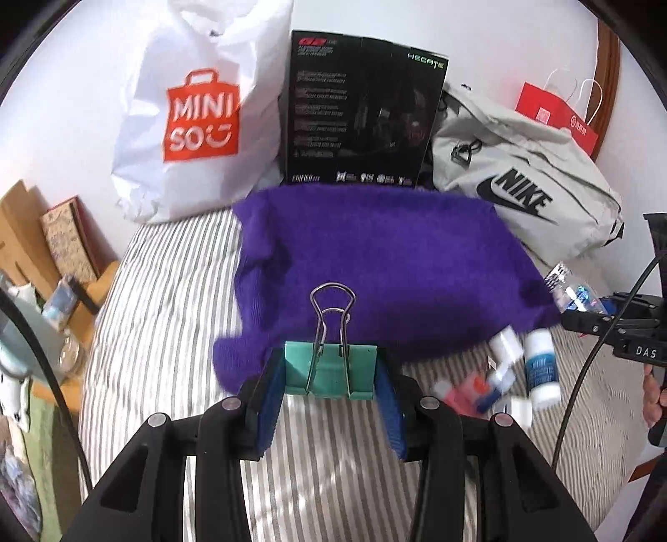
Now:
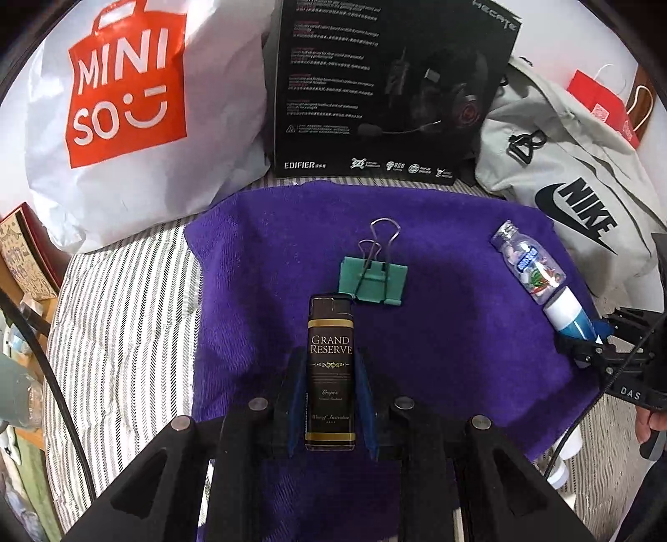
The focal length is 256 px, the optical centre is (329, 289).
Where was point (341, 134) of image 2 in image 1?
[328, 157]
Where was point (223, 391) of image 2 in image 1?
[253, 265]
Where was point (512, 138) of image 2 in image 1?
[455, 148]
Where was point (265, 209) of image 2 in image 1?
[280, 198]
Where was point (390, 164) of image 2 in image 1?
[363, 175]
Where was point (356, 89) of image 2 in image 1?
[335, 127]
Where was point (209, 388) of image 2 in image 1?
[246, 262]
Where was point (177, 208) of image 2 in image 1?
[226, 197]
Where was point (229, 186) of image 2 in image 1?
[257, 188]
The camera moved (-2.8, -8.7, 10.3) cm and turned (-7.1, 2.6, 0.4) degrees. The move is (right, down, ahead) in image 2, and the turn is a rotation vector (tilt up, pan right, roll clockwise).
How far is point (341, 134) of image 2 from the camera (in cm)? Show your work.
Same point in image 1: (328, 157)
Lens distortion: too large to triangulate
Depth ≈ 19.9 cm
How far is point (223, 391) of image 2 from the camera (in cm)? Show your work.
Same point in image 1: (253, 265)
Lens distortion: too large to triangulate
Depth ≈ 9.6 cm
